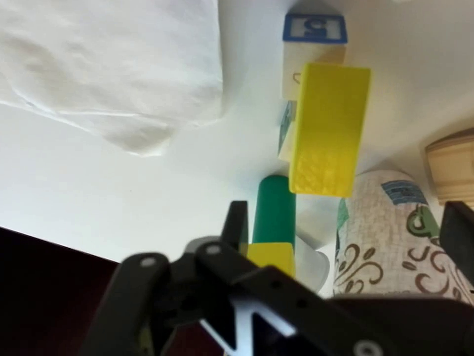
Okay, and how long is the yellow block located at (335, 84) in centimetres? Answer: 5.9 centimetres
